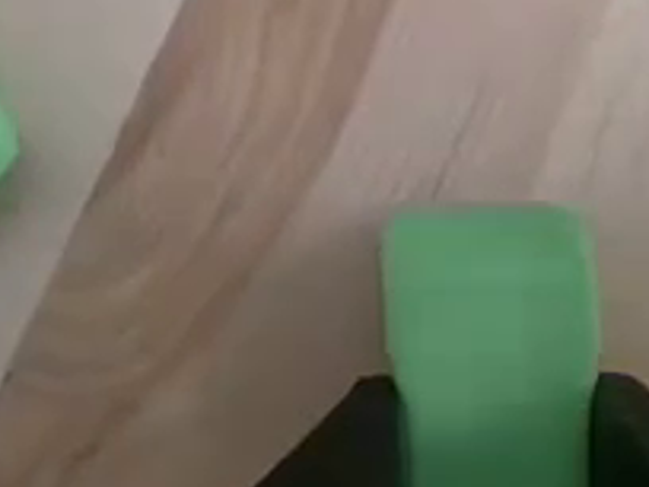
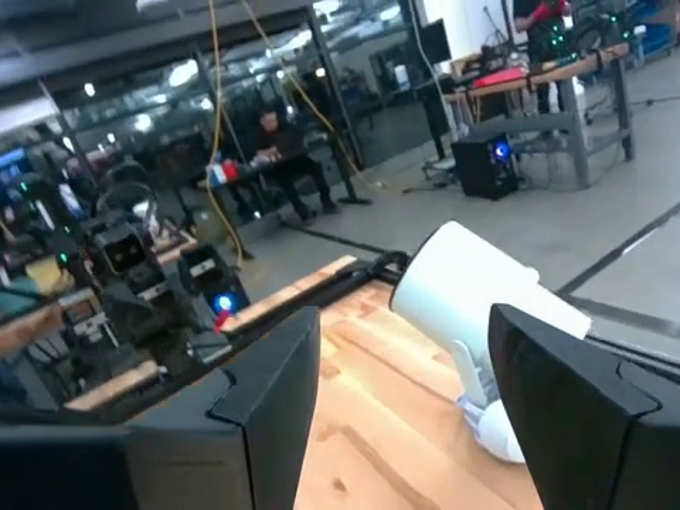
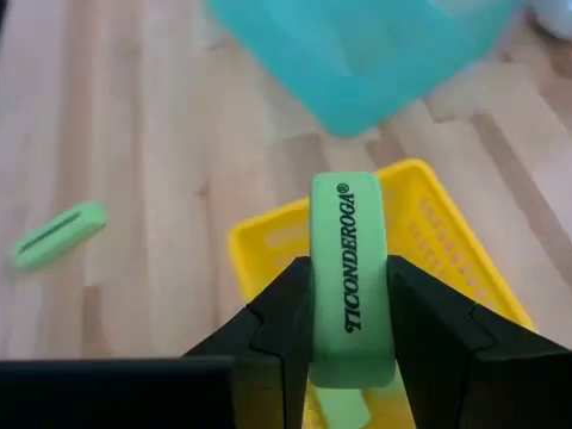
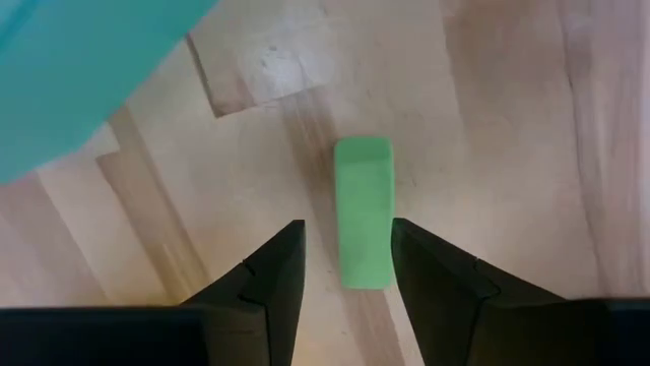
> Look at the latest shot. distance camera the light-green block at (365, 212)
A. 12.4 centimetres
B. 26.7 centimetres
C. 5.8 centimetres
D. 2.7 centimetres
A. 12.4 centimetres
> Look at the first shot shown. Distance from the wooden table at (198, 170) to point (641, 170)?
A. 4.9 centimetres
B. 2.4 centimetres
A. 4.9 centimetres
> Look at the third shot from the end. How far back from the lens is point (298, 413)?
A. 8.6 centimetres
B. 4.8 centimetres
A. 8.6 centimetres
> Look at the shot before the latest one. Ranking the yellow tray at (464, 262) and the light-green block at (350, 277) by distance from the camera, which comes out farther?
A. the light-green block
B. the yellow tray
B. the yellow tray
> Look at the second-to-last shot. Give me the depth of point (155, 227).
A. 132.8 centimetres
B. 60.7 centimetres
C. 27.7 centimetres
C. 27.7 centimetres
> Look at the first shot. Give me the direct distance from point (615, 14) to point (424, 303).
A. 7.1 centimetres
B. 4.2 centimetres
B. 4.2 centimetres
